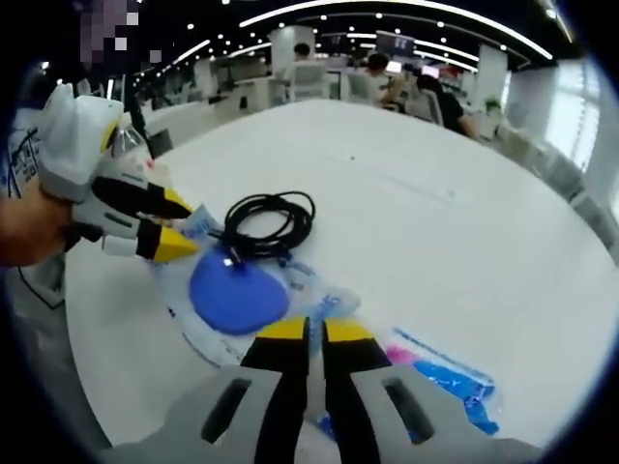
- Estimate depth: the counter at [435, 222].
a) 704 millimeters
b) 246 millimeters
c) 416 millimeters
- b
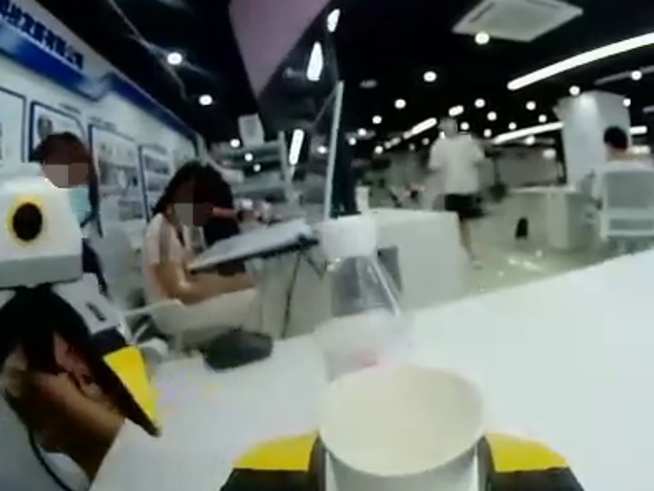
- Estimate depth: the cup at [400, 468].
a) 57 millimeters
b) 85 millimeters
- b
